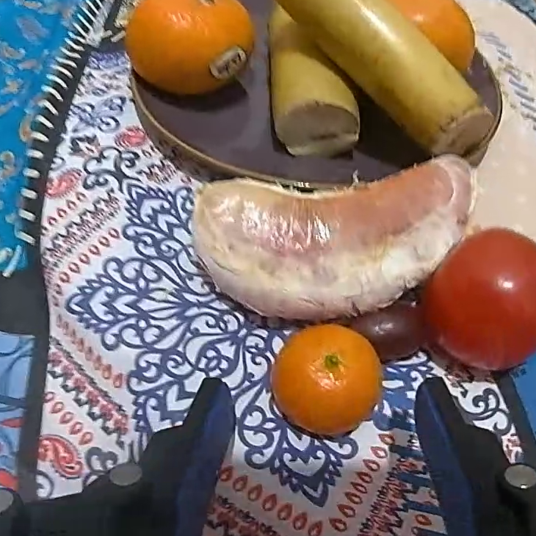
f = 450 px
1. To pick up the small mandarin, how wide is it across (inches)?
1.3
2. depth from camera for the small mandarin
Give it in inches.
5.0
